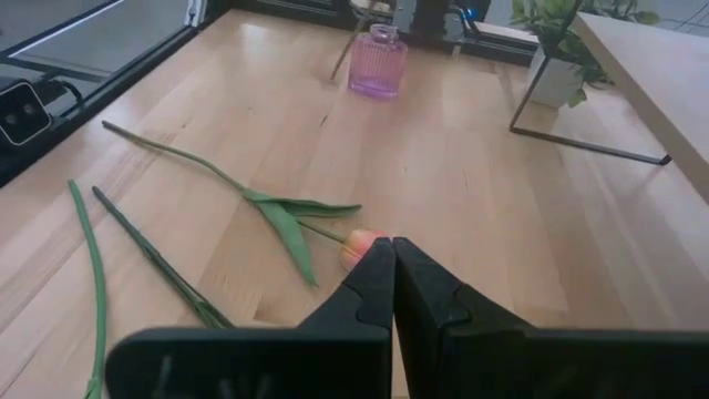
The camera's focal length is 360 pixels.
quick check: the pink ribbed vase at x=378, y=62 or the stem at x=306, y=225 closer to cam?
the stem
